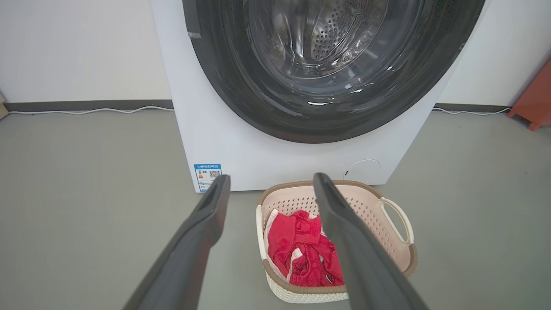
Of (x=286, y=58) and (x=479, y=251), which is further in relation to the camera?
(x=479, y=251)

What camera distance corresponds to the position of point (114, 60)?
725mm

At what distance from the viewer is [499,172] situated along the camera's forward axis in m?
0.788

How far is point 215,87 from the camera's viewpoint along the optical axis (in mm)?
362

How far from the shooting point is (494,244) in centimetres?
55.3

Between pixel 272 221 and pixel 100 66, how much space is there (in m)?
0.817

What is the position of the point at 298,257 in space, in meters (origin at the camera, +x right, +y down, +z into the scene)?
(0.049, 0.197, 0.452)

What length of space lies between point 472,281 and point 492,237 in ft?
0.618

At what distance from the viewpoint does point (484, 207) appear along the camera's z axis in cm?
64.4

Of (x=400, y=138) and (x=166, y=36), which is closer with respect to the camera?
(x=166, y=36)

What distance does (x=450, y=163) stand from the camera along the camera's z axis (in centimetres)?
78.3

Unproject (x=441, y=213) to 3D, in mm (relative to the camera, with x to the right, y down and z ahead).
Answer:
(486, 142, 612)

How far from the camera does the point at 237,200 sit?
582 mm

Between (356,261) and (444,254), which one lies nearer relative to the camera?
(356,261)

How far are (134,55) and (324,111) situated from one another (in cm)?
71.3

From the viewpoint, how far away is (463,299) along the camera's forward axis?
0.445 m

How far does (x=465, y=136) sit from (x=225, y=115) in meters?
1.100
